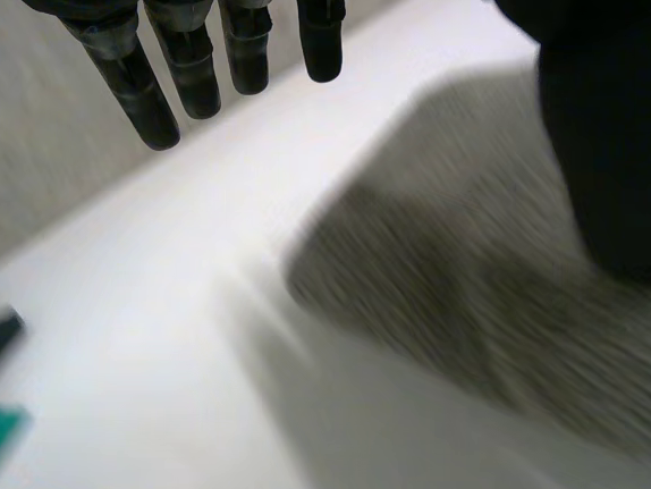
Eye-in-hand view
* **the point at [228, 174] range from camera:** 0.47 m
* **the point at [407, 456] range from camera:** 0.18 m
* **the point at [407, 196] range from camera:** 0.30 m
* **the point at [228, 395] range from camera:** 0.23 m
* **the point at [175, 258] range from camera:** 0.37 m
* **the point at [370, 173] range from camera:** 0.34 m
